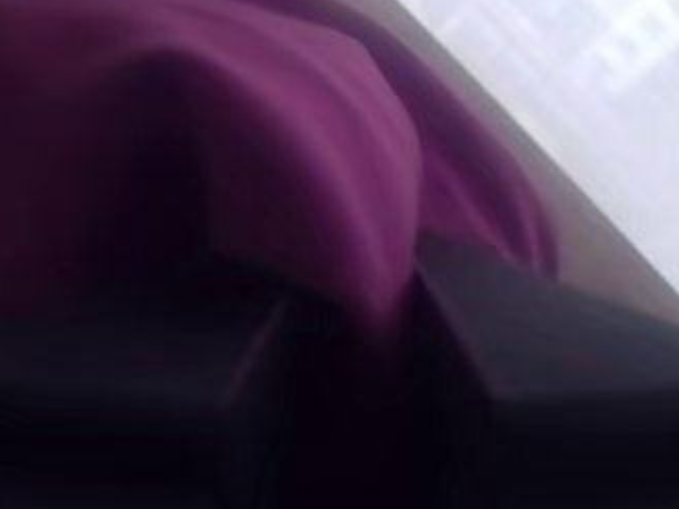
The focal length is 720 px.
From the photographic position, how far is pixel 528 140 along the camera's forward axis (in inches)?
15.41

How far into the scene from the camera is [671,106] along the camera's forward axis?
0.54 meters

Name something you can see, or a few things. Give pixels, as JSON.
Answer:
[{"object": "shirt", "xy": [92, 119]}]

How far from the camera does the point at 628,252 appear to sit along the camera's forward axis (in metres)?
0.39

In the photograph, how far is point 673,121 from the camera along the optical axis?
55.1 cm

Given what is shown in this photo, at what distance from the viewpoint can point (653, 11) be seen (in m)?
0.51
